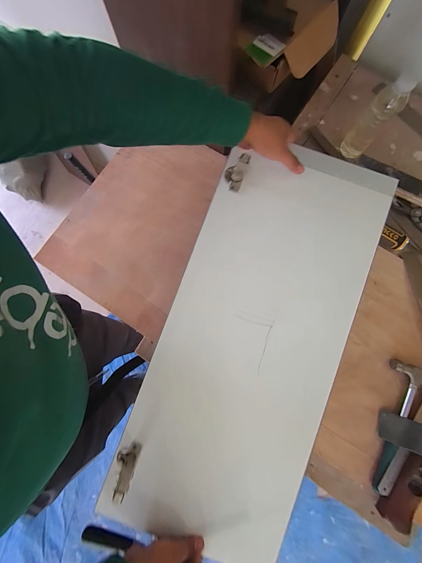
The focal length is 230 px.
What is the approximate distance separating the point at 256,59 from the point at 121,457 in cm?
79.0

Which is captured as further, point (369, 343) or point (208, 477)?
point (369, 343)

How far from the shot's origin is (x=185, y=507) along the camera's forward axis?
0.421 metres

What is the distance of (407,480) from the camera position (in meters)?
0.448

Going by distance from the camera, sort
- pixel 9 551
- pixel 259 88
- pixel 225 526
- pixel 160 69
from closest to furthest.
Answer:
pixel 160 69 → pixel 225 526 → pixel 259 88 → pixel 9 551

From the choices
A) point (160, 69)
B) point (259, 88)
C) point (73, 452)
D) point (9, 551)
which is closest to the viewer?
point (160, 69)

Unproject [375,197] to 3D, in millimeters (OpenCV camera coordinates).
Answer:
(307, -160, 423)

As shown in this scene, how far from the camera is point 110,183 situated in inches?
22.51

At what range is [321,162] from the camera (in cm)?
43.7

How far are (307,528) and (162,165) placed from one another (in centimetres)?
166.3

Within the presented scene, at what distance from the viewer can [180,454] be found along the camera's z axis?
433 mm

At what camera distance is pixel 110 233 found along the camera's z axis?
55.9cm

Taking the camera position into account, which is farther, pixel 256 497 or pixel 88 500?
pixel 88 500

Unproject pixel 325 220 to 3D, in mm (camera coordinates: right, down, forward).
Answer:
(216, -117, 431)

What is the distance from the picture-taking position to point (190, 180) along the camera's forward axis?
1.825ft

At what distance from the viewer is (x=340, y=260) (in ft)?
1.416

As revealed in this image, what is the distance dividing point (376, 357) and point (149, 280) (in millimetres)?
517

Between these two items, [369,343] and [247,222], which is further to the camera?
[369,343]

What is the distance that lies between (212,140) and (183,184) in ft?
0.724

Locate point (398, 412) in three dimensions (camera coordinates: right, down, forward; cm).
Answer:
(37.6, 25.9, 47.4)

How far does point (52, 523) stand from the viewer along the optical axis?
110.8cm

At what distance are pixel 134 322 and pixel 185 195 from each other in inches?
12.40

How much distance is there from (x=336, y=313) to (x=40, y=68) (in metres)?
0.515
